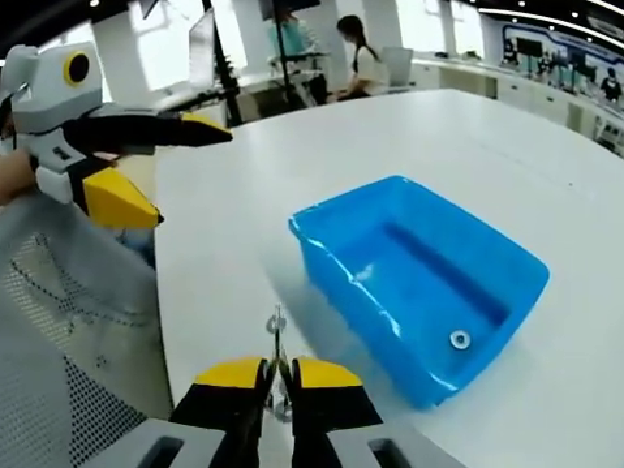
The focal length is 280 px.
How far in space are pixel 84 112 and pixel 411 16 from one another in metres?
5.62

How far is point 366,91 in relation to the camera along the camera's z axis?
76.77 inches

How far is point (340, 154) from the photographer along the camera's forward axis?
44.2cm

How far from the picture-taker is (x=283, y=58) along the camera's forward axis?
5.051 feet

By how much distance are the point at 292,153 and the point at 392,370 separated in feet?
1.31

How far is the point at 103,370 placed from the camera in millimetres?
141

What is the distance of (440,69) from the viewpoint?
7.685 ft

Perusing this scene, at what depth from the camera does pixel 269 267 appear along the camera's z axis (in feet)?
0.81

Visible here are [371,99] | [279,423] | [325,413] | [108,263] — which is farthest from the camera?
[371,99]

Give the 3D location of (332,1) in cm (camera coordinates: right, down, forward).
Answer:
(48.8, -370.3, 326.0)

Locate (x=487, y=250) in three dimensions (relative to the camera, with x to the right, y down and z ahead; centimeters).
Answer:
(13.4, 1.4, 17.7)

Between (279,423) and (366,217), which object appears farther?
(366,217)

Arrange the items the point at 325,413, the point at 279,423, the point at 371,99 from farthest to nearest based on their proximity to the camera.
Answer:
the point at 371,99
the point at 279,423
the point at 325,413

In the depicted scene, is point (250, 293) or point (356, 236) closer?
point (250, 293)

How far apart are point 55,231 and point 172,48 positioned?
13.461ft

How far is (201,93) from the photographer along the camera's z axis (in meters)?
0.61

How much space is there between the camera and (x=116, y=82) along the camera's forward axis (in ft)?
8.89

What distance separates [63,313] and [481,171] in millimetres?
525

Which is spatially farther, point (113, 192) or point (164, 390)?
point (164, 390)

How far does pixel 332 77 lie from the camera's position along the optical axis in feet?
12.79

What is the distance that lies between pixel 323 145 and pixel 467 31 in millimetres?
6435

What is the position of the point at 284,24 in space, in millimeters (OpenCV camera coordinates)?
(-135, -1412, 1456)

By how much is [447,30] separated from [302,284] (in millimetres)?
6364
